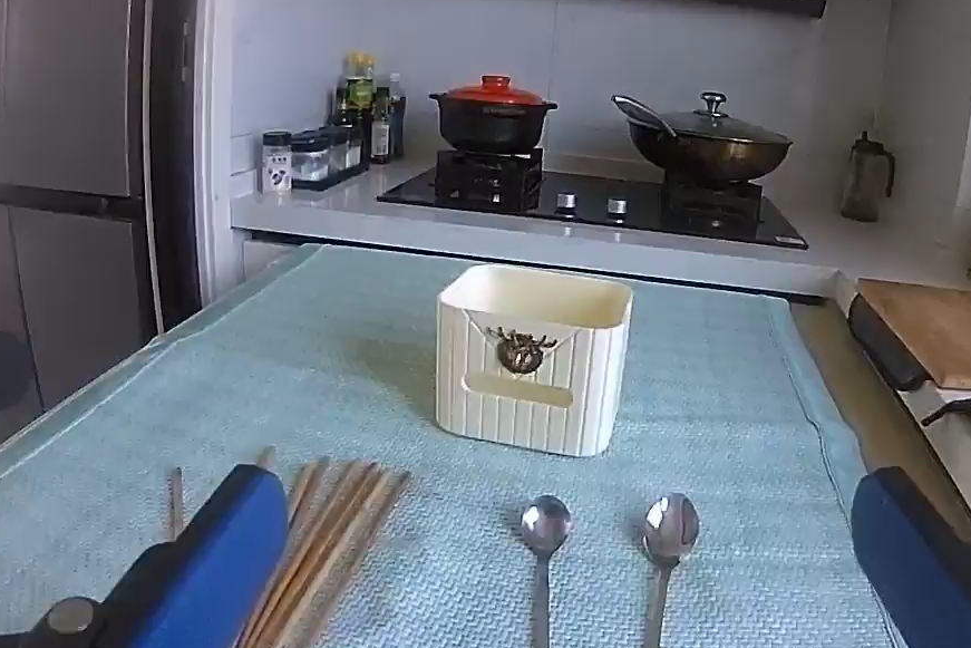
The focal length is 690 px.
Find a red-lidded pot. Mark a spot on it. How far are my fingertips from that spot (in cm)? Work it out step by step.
Where the fingertips would meet: pixel (572, 455), depth ≈ 12.9 cm
Red-lidded pot: pixel (487, 115), depth ≈ 125.6 cm
Forward = object depth − fingertip depth = 125.6 − 12.9 = 112.7 cm
Right of the fingertips ≈ -14.9 cm
Down from the fingertips ≈ -31.8 cm
Total distance = √(forward² + right² + down²) = √(112.7² + (-14.9)² + (-31.8)²) = 118.0 cm
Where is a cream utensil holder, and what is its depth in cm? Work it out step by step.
Pixel: (531, 347)
Edges: (437, 346), (622, 371)
Apparent size = √((622 − 437)² + (371 − 346)²) = 187 px
Real size ≈ 16.1 cm
Depth = focal length × real size ÷ apparent size = 690 × 16.1 ÷ 187 = 59.4 cm
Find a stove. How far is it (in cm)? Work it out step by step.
Pixel: (463, 181)
Edges: (424, 172), (780, 213)
Apparent size = √((780 − 424)² + (213 − 172)²) = 358 px
Real size ≈ 71.1 cm
Depth = focal length × real size ÷ apparent size = 690 × 71.1 ÷ 358 = 137.0 cm
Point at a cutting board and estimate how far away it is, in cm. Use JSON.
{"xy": [964, 337], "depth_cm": 71.2}
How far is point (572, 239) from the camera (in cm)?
105.8
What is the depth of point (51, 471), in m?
0.442
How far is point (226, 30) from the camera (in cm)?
99.7
